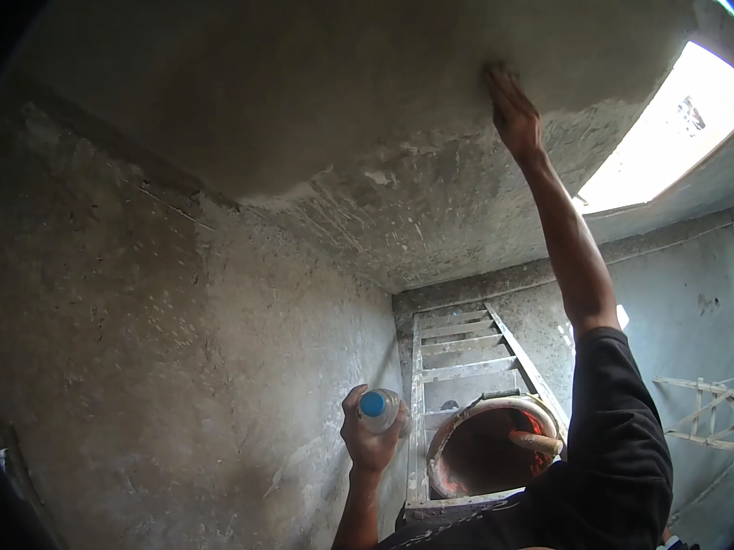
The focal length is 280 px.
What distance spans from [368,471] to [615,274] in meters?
2.92

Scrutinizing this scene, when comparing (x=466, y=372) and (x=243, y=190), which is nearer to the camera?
(x=243, y=190)

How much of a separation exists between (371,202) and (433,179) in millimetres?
172

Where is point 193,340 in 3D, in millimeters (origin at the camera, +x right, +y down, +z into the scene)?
(-296, 109, 405)

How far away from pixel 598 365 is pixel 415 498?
0.37 metres

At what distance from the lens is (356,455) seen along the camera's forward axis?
13.62 inches

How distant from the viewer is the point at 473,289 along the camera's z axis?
2.06 m

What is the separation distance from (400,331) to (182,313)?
6.113 ft

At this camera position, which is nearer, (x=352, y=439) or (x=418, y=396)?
(x=352, y=439)

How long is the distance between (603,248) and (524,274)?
32.95 inches

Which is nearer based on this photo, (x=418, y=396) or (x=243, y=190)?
(x=243, y=190)

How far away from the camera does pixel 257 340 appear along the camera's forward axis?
1.932 feet

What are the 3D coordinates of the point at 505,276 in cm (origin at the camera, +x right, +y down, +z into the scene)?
(110.4, 1.4, 206.7)

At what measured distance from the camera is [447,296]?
2.10 meters

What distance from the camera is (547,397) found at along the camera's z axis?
1.888 ft

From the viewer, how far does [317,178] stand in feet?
1.85

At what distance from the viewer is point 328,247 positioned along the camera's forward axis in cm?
98.6

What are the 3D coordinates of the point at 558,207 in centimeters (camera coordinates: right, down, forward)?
(26.6, -9.5, 32.1)

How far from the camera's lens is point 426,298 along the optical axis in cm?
215.7

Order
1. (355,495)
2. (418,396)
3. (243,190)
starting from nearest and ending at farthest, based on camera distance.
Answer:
(355,495) < (243,190) < (418,396)

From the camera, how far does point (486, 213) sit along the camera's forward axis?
35.00 inches

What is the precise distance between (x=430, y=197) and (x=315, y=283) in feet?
1.50

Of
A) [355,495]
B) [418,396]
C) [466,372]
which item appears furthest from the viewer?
[466,372]
